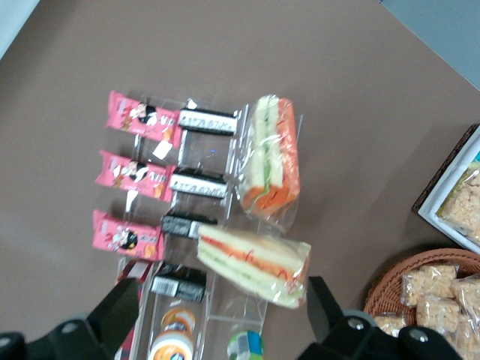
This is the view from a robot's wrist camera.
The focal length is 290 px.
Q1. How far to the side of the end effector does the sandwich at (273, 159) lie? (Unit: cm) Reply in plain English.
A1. With respect to the gripper tips, the lateral displacement of the sandwich at (273, 159) is 3.9 cm right.

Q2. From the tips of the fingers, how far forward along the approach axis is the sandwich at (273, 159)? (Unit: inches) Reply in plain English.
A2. Looking down the gripper's axis, the fingertips are behind the sandwich at (273, 159) by 5.7 in.

